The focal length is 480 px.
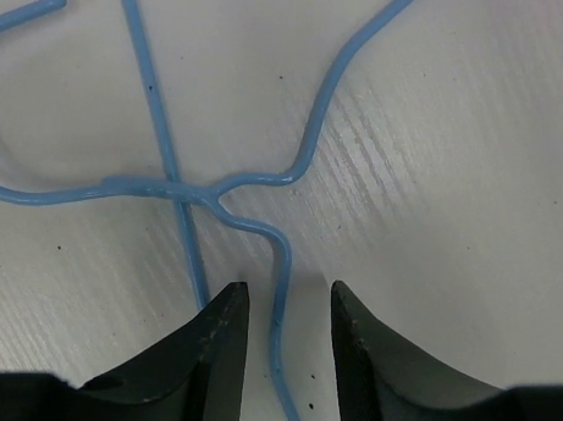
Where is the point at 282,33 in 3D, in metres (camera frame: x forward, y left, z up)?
(0.146, 0.000, 0.053)

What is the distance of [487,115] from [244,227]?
86 millimetres

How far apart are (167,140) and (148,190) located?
1.6 cm

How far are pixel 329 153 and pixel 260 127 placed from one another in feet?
0.074

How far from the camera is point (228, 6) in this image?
143 mm

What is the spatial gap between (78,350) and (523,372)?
149 millimetres

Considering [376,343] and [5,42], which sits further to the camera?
[5,42]

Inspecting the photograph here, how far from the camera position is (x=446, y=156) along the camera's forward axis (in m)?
0.154

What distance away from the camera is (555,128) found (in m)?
0.158

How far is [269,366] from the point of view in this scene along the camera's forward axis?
0.153m

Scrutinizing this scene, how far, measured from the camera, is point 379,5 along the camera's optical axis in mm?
148

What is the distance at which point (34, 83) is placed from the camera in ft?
0.455

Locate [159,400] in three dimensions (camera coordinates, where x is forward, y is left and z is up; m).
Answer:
(0.059, 0.015, -0.024)

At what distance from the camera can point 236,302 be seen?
0.124 m

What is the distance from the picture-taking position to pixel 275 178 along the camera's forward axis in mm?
148

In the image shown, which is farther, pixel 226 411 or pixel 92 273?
pixel 92 273

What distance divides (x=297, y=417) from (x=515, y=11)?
0.490ft

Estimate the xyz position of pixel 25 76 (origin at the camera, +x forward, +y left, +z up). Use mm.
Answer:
(138, 74, 39)

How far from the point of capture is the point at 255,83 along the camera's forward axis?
0.146 metres

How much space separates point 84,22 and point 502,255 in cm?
15.0

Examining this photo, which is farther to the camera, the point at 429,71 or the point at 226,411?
the point at 429,71

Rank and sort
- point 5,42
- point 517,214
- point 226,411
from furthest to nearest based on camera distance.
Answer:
point 517,214 → point 5,42 → point 226,411

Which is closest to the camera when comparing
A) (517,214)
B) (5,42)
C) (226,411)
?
(226,411)
